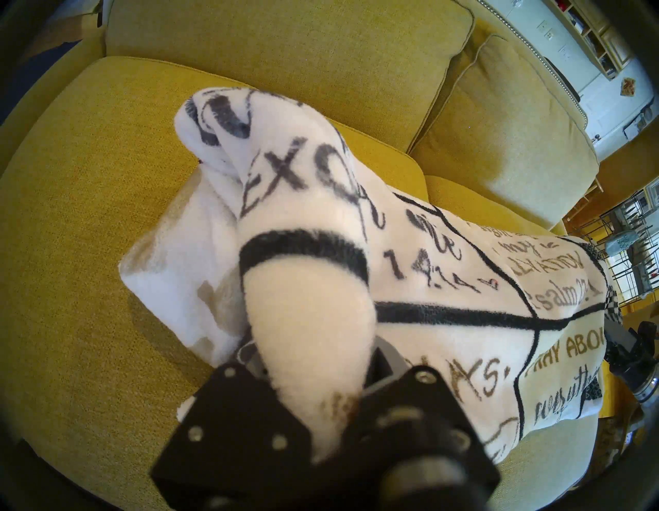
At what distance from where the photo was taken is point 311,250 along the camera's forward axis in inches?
3.39

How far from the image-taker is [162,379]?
0.160 meters

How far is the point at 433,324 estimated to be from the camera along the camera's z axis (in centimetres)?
15.3

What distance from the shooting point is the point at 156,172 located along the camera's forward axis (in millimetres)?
225

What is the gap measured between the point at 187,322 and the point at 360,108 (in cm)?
43.8

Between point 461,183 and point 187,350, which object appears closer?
point 187,350

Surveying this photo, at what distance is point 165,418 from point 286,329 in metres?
0.150

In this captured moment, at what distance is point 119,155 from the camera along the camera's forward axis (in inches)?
8.50

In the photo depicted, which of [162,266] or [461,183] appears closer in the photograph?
[162,266]

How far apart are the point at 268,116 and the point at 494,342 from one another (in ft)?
0.686

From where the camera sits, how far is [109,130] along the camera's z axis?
0.727ft

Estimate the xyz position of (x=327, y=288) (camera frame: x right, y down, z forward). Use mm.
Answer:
(0, 11, 84)

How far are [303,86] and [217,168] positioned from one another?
348mm

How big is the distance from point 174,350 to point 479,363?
8.72 inches

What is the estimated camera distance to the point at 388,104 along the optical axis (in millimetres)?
426

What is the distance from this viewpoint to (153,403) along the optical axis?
0.151 m

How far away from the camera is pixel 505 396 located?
0.582 feet

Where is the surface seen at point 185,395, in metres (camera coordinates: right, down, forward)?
(-0.102, 0.099, 0.162)

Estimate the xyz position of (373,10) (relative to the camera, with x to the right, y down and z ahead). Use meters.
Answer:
(0.068, -0.380, 0.319)

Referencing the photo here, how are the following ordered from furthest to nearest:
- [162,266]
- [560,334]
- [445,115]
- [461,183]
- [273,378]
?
[461,183] > [445,115] > [560,334] > [162,266] > [273,378]

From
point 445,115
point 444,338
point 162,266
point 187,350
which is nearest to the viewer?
point 162,266

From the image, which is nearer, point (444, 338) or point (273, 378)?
point (273, 378)

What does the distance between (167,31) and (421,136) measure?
515 mm
